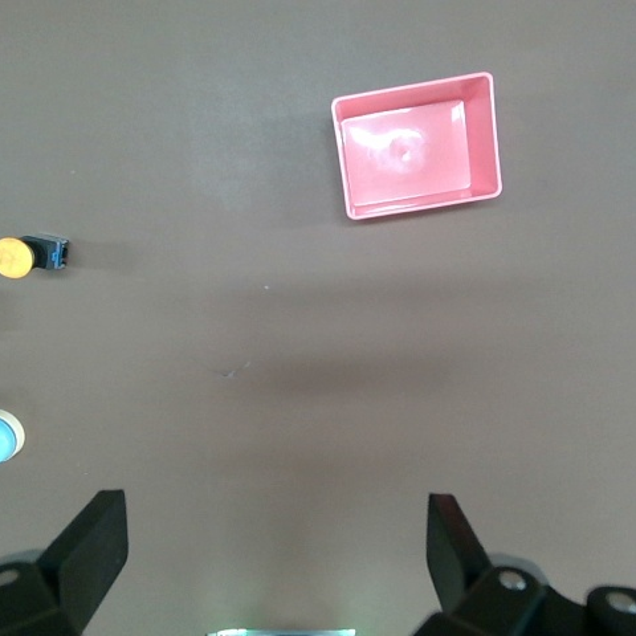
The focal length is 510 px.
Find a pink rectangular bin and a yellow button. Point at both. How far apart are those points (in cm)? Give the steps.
Pink rectangular bin: pixel (416, 145), depth ≈ 52.8 cm
Yellow button: pixel (13, 259), depth ≈ 48.1 cm
Offset across the image ≈ 40.9 cm
Depth offset = 52.8 - 48.1 = 4.7 cm
Straight-line distance = √(offset across the image² + depth offset²) = √(40.9² + 4.7²) = 41.2 cm
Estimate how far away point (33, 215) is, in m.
0.552
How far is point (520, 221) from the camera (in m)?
0.545
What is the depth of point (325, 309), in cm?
57.0
